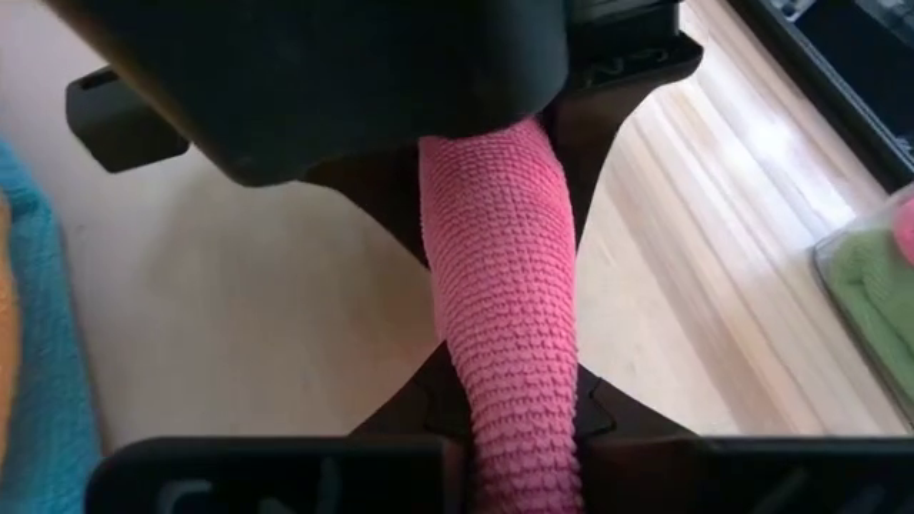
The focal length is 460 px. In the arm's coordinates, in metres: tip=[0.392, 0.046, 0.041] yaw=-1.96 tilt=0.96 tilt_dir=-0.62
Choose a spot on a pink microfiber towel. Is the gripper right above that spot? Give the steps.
Pink microfiber towel: pixel (499, 271)
Spot straight below the gripper: (497, 338)
Offset right in the picture ≈ -0.013 m
Offset up in the picture ≈ -0.002 m
Picture right, in the arm's axes = (cos(yaw), sin(yaw)) = (cos(-1.96), sin(-1.96)) = (-0.379, -0.925)
Picture up, in the arm's axes = (-sin(yaw), cos(yaw)) = (0.925, -0.379)
Move = offset right * picture right + offset up * picture up = -0.013 * (-0.379, -0.925) + (-0.002) * (0.925, -0.379) = (0.003, 0.013) m
Target = tip + move = (0.392, 0.046) + (0.003, 0.013) = (0.395, 0.059) m
Distance to move = sqrt(0.003^2 + 0.013^2) = 0.013 m
Lined up (within 0.02 m)? 0.013 < 0.02, so yes
